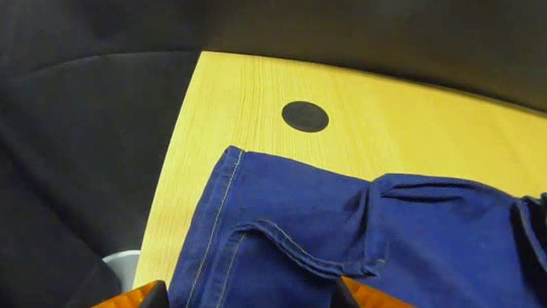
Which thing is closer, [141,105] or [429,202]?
[429,202]

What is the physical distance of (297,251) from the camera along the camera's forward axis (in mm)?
223

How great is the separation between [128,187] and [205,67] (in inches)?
13.33

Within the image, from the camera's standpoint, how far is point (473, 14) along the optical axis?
33.7 centimetres

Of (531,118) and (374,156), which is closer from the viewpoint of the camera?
(374,156)

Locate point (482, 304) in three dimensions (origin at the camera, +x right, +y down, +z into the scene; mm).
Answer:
(181, 144, 204)

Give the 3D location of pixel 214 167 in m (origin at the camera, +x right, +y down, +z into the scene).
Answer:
(-0.053, 0.014, 0.289)

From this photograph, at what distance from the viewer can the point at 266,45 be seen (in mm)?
412

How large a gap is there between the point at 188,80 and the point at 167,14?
12.2 centimetres

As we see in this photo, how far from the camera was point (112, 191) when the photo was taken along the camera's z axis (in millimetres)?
577

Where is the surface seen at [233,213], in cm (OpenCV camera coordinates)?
(-3.1, 5.3, 24.7)

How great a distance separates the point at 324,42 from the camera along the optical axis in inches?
16.00

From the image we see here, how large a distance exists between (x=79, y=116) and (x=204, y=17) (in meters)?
0.258

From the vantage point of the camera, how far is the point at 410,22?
1.196ft

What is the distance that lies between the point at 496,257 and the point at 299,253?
199 millimetres

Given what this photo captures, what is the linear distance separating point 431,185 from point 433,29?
250mm

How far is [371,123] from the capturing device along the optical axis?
0.381m

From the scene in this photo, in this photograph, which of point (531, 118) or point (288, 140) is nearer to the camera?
point (288, 140)

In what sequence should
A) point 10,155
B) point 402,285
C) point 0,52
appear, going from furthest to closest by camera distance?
1. point 10,155
2. point 0,52
3. point 402,285

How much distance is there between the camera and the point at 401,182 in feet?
0.896

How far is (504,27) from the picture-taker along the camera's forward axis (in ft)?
1.122

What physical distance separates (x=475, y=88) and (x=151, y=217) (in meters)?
0.515

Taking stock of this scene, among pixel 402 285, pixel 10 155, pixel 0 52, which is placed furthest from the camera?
pixel 10 155
